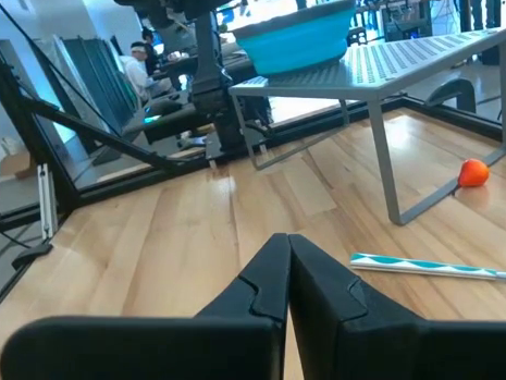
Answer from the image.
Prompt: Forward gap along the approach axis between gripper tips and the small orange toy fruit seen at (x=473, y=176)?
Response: 28.6 cm

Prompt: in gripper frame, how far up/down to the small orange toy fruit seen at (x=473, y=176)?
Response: down: 7.6 cm

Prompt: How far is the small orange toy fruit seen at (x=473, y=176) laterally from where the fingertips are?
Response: right: 23.6 cm

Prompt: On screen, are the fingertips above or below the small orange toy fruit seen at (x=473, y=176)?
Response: below

